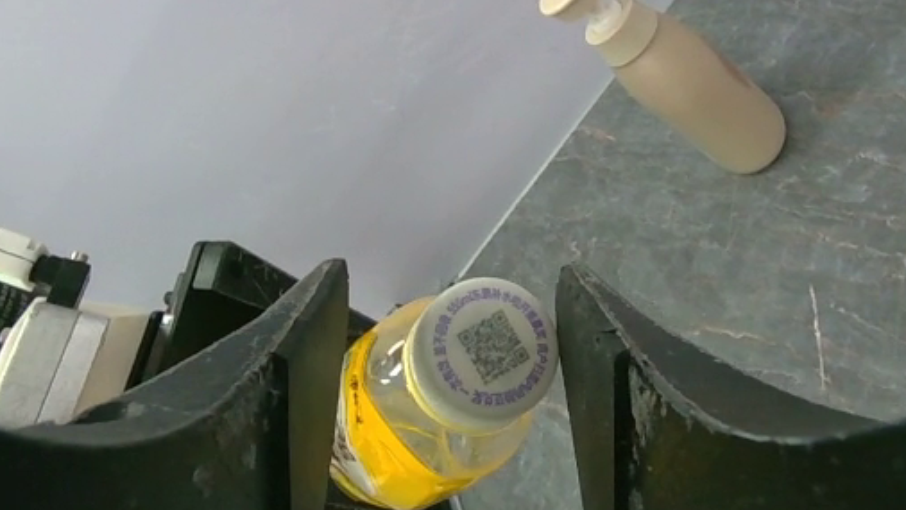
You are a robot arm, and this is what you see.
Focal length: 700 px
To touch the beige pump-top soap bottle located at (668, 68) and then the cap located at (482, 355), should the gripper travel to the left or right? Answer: Left
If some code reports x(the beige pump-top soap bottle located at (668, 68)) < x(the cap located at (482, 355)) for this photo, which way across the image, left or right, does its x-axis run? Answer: Left
